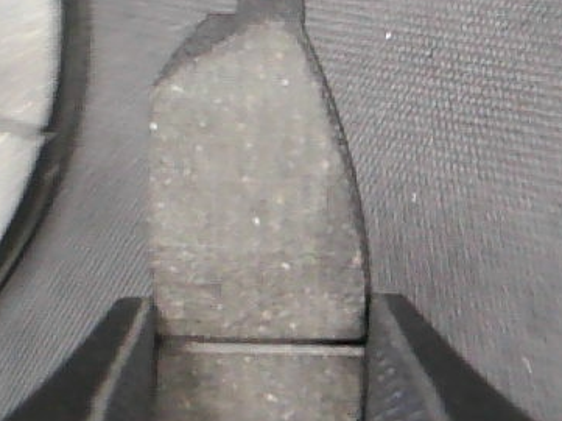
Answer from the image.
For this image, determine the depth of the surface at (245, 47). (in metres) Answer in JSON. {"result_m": 0.117}
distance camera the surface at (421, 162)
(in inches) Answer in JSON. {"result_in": 7.6}
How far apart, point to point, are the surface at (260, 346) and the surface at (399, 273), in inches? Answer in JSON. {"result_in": 3.2}
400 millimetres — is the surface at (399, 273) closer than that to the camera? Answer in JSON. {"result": true}
